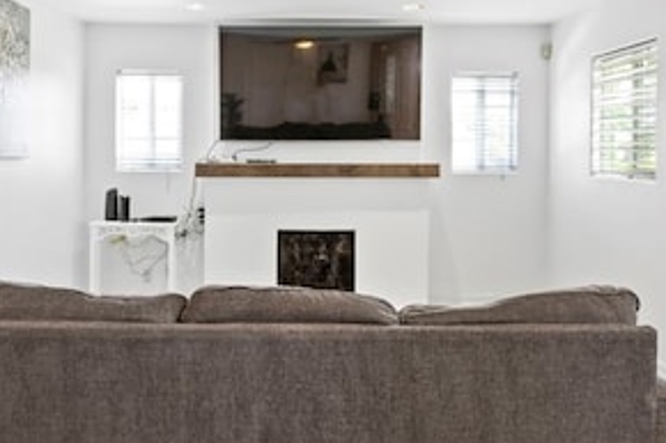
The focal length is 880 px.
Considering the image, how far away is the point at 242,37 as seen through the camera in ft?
22.6

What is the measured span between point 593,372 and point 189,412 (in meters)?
1.06

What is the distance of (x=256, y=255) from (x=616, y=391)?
410cm

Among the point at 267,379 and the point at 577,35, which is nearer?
the point at 267,379

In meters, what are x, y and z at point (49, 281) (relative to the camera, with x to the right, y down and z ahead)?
(-2.06, 0.43, 6.40)

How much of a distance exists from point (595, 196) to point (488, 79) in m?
1.53

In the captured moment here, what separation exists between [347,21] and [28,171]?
8.90 feet

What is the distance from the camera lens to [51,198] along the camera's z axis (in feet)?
20.8

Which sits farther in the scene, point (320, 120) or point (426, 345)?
point (320, 120)

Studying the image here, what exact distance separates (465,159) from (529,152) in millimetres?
535

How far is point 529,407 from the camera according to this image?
7.80 feet

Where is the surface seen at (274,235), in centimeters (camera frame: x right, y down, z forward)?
(-42, 9, 625)

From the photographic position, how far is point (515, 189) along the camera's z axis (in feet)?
24.1

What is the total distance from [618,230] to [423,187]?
133cm

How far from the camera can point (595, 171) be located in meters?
6.29

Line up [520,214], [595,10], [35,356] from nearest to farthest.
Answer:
[35,356] → [595,10] → [520,214]

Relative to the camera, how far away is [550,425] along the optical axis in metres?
2.38

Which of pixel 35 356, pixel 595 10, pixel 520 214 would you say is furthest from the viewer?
pixel 520 214

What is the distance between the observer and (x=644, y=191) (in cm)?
541

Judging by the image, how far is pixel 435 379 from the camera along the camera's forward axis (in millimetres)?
2367

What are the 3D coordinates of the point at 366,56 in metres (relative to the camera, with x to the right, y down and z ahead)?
(0.27, -1.32, 6.96)

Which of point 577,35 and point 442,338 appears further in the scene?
point 577,35

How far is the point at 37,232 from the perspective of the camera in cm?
604
